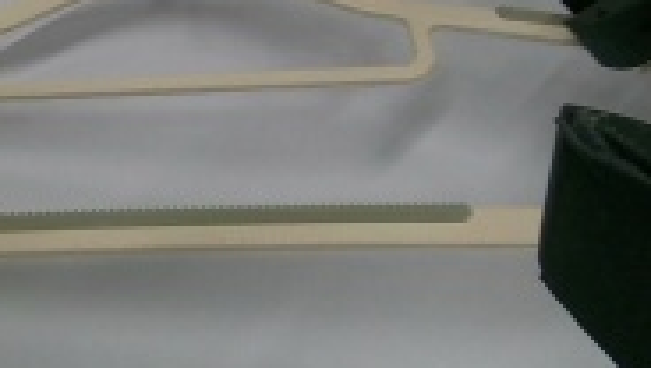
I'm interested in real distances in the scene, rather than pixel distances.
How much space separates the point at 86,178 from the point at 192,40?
0.229 feet

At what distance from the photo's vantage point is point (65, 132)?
0.24 metres

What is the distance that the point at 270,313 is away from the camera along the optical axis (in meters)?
0.22

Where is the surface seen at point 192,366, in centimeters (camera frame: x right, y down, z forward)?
(-3.5, 4.8, 20.6)

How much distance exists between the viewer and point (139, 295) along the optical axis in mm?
214

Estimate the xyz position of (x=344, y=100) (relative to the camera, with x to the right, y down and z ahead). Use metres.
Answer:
(0.006, -0.029, 0.269)

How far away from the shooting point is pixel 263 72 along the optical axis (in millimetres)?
269

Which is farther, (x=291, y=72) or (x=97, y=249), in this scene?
(x=291, y=72)

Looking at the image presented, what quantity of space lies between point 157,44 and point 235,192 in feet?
0.22

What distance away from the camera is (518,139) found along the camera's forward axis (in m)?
0.27

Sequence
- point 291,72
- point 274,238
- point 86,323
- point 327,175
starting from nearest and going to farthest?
point 86,323 → point 274,238 → point 327,175 → point 291,72

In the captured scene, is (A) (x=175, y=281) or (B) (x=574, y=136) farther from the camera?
(A) (x=175, y=281)

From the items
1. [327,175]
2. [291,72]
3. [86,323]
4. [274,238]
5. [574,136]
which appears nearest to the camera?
[574,136]

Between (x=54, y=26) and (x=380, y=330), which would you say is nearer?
(x=380, y=330)

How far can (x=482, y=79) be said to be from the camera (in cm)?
28.7

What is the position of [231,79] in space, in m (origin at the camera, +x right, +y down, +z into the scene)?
(-0.032, -0.036, 0.262)

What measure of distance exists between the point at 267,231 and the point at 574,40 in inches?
4.40

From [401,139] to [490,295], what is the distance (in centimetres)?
5.7

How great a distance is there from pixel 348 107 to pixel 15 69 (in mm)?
115

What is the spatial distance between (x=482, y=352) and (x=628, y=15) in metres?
0.10

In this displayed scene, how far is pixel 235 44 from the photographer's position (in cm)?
27.4

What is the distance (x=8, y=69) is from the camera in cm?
24.7

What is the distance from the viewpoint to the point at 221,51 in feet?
0.89
